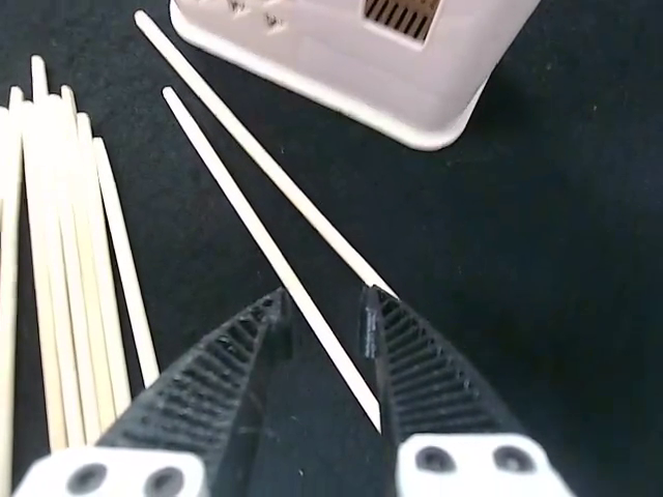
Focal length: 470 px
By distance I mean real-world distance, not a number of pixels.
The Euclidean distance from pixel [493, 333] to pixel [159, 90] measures 17.7 cm.
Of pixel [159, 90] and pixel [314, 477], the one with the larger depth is pixel [159, 90].
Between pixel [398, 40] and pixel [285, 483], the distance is 16.1 cm.
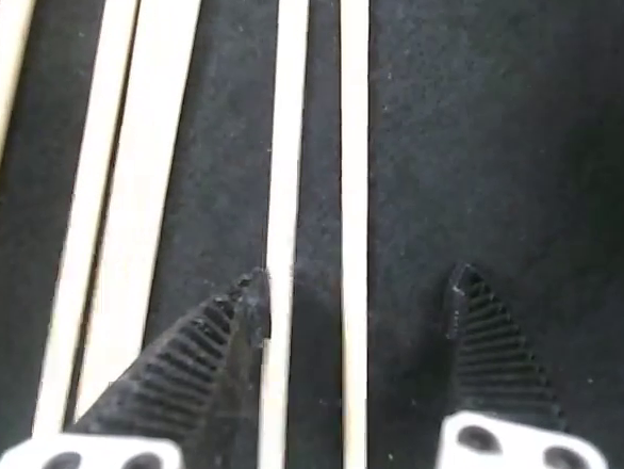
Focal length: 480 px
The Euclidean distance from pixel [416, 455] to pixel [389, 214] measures 7.3 cm.
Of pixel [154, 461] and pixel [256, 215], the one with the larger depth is pixel [256, 215].
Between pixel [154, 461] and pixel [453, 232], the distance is 8.4 cm.
